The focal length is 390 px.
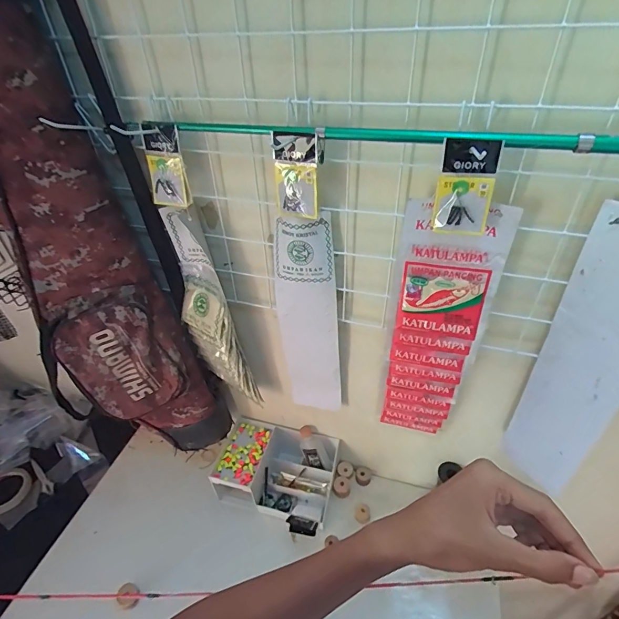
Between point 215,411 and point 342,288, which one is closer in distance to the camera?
point 342,288

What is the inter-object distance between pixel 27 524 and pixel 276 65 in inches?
36.77

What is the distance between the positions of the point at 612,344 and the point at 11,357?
1.201m

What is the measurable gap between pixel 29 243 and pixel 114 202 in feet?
0.396

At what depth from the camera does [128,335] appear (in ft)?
1.873

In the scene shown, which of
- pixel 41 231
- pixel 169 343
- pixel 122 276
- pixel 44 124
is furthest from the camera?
pixel 169 343

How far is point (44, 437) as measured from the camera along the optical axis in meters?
0.897

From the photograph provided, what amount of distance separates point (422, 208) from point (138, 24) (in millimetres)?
351

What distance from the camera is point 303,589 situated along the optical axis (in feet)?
1.003

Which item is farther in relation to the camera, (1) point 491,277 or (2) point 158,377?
(2) point 158,377

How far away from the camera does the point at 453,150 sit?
1.216 ft

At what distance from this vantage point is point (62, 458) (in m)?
0.871

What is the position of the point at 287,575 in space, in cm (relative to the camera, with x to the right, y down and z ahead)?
(-1.9, 22.1, 32.2)

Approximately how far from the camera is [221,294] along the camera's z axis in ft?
1.890

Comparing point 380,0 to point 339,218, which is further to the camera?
point 339,218

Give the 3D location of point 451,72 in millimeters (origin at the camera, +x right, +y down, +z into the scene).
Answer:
(134, -223, 364)

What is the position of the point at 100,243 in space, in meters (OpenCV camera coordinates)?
(-0.274, -0.086, 0.508)

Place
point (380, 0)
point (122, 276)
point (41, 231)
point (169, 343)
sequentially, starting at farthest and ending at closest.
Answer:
1. point (169, 343)
2. point (122, 276)
3. point (41, 231)
4. point (380, 0)

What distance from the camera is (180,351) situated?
635 millimetres

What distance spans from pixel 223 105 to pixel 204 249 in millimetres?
207

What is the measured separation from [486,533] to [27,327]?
3.361ft

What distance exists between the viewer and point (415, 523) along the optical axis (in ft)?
0.953

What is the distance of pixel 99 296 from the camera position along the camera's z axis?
0.541 meters
